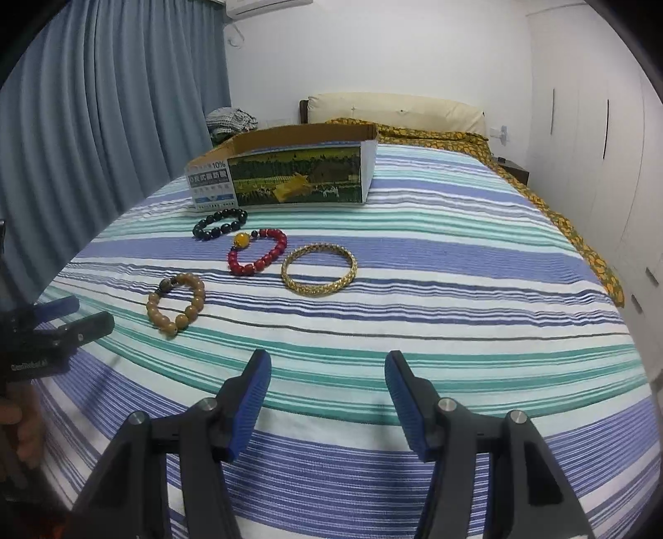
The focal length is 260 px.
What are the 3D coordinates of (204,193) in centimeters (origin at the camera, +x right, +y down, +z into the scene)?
(-19.0, -14.5, 34.4)

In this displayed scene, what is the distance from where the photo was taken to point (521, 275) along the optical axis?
192mm

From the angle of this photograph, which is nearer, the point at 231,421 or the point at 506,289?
the point at 231,421

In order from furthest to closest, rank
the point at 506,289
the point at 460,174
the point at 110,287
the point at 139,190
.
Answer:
the point at 139,190 > the point at 460,174 > the point at 110,287 > the point at 506,289

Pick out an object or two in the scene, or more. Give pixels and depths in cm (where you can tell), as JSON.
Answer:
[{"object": "black bead bracelet", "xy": [220, 224]}, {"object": "open cardboard box", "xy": [285, 166], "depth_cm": 30.2}, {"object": "striped sheet", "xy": [456, 290], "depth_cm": 18.8}, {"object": "tan bead bracelet", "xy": [177, 305]}, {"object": "yellow patterned cloth", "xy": [538, 199]}, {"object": "red bead bracelet", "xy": [257, 251]}]

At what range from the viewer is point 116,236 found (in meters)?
0.358

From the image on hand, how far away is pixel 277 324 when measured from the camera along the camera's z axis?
17.9 centimetres

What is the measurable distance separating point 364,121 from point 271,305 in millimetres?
2262

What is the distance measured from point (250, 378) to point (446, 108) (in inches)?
99.03

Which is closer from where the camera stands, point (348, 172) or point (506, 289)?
point (506, 289)

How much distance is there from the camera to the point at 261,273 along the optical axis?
22.8 cm

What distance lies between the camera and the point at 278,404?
0.431 feet

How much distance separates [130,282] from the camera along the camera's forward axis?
0.237 meters

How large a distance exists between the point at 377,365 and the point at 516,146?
9.707ft

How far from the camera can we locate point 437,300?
0.182 metres

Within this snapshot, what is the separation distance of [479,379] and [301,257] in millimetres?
181

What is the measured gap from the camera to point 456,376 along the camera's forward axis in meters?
0.133

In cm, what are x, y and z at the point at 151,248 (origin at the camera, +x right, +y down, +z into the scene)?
(-24.6, -5.2, 29.2)
